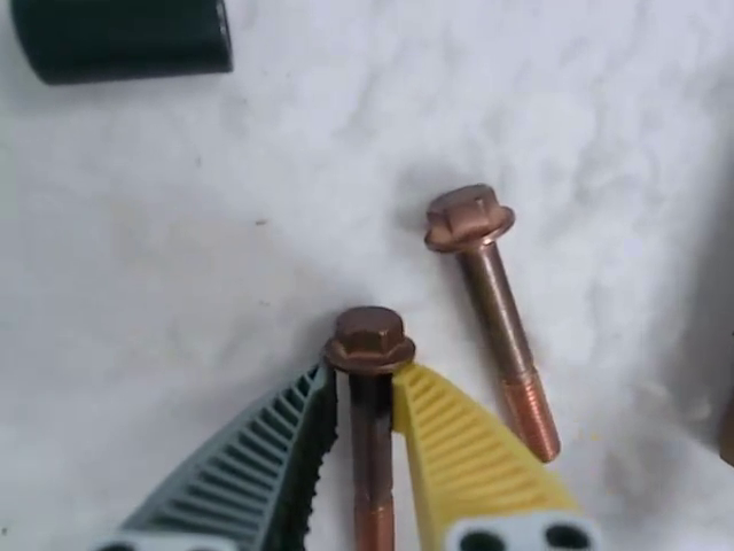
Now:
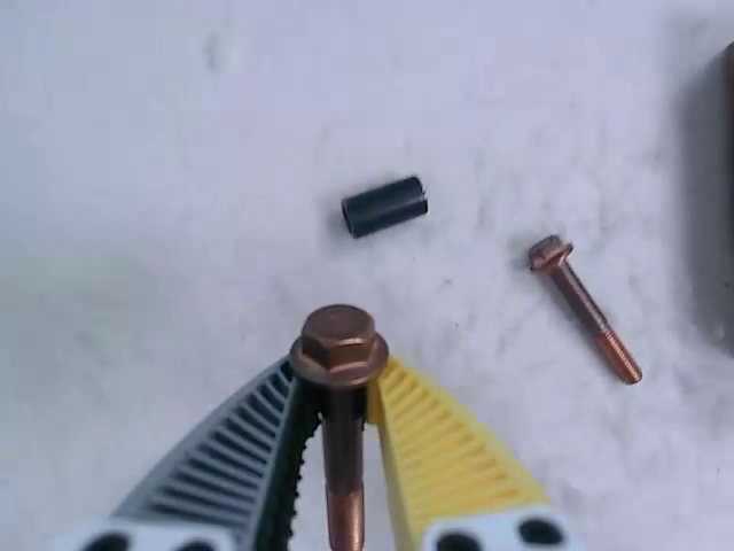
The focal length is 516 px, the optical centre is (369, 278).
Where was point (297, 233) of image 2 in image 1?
out of view
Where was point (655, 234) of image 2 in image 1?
[661, 224]
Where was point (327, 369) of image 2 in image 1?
moved
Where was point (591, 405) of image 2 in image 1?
hidden
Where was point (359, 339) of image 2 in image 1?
moved
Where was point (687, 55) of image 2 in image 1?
out of view
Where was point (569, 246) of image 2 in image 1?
[507, 216]
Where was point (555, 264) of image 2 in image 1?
[472, 248]
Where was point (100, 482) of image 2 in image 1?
out of view
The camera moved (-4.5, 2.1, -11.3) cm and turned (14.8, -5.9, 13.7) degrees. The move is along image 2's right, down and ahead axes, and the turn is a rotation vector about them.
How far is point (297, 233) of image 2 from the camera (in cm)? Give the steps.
Match in image 1: out of view, so can't triangulate
Depth ≈ 22.9 cm
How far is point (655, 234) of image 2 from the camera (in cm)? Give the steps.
Match in image 1: (661, 224)
Lens distortion: small
Corrected for the turn = (661, 224) rotated by (-14.8, 5.9, -13.7) degrees = (725, 279)
Parallax in x = 725 - 655 = 70 px
Pixels from centre = 725 - 369 = 356 px
Depth = (focal length * move right - pixels from centre * move ahead) / parallax = (516 * (-4.5) - 356 * (-11.3)) / 70 = (-2322 - (-4022.8)) / 70 = 1700.8 / 70 = 24.3 cm
